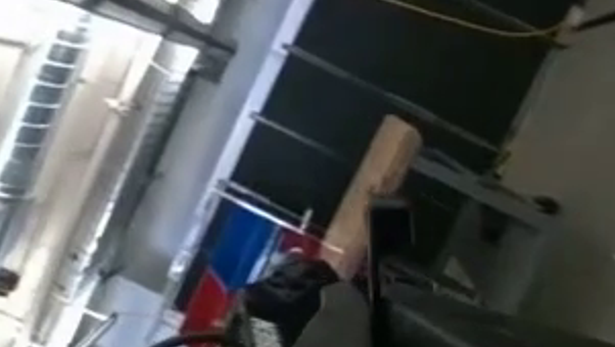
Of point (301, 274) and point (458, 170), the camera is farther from point (458, 170).
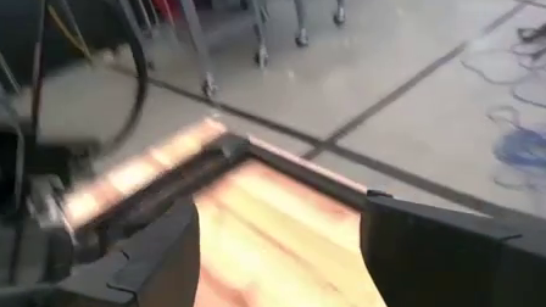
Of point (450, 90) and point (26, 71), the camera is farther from point (26, 71).
